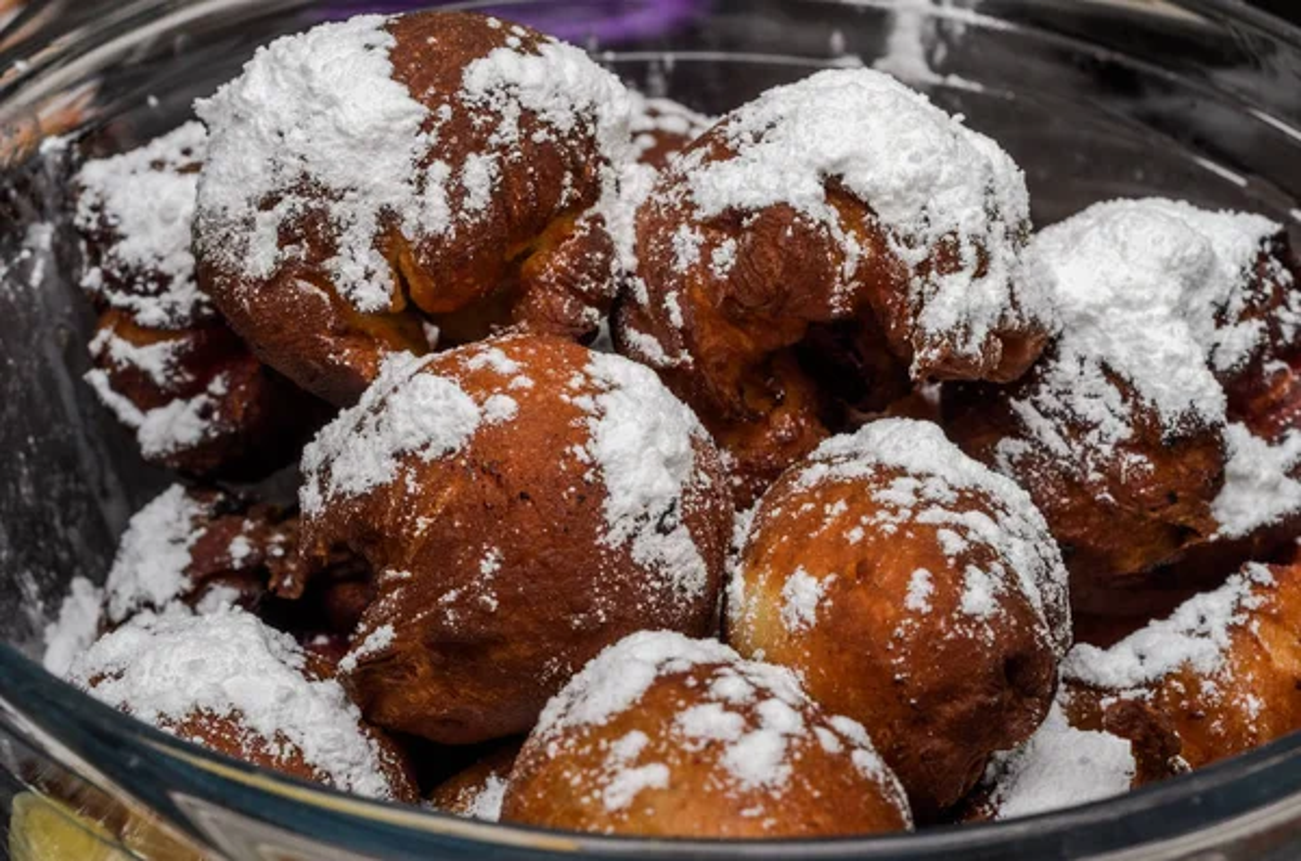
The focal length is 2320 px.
Prompt: Less than 22 in between the lens and the spot at (248, 207)? Answer in JSON.
Response: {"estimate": true}

Prompt: Is the spot at (213, 358) nearer the camera than the spot at (675, 532), or is it the reverse? Answer in JSON.
Response: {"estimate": "spot at (675, 532)"}

Prompt: What's the range from the camera to the spot at (1041, 306)? Use inches. Answer in JSON.
Response: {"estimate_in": 12.5}

Prompt: How far from the spot at (213, 358) is the fried dough ball located at (408, 191)? Use inches. Answer in JSON.
Response: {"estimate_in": 2.1}

Prompt: What depth does the camera see the fried dough ball located at (408, 191) at? Use inches. Answer in JSON.
Response: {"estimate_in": 12.2}

